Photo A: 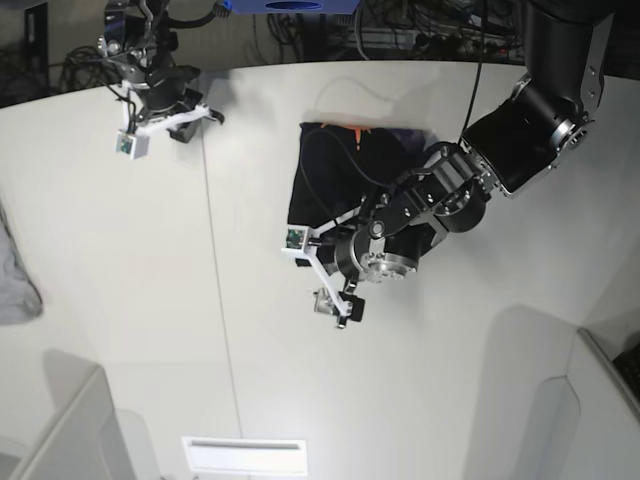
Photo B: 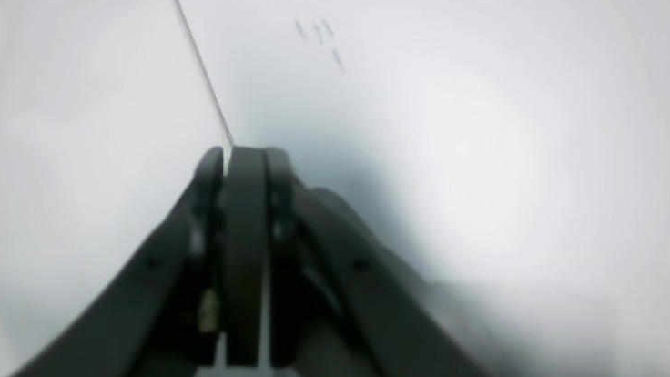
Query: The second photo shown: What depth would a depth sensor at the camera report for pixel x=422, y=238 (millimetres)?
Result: 145 mm or so.
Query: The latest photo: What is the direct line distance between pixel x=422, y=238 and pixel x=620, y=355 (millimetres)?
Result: Around 58 mm, point to point.
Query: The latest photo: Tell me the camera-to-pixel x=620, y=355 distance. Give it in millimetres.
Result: 141 mm from the camera.
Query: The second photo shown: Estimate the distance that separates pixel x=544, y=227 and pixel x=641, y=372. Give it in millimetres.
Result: About 45 mm apart.
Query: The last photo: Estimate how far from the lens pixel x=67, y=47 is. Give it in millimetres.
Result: Looks like 154 mm.
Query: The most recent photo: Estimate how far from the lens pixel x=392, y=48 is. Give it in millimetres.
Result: The depth is 143 mm.
